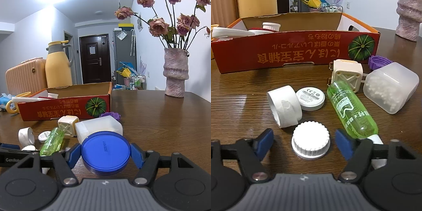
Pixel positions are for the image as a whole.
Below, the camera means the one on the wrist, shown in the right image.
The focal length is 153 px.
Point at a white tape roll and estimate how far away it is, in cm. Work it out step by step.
Pixel: (284, 105)
Edges: (279, 87), (291, 126)
Size in the image = √((291 - 279)² + (126 - 87)²) = 41 px
Real size ≈ 4.3 cm
Distance from the camera = focal length · real size / size in the image = 153 · 4.3 / 41 = 16.0 cm
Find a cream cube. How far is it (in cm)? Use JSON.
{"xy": [347, 74], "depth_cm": 20.6}
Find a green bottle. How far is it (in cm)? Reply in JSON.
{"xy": [350, 109], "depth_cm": 15.9}
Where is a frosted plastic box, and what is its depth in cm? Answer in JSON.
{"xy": [392, 85], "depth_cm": 17.8}
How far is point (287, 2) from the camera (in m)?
3.871
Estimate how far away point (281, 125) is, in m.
0.157
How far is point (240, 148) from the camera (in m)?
0.086
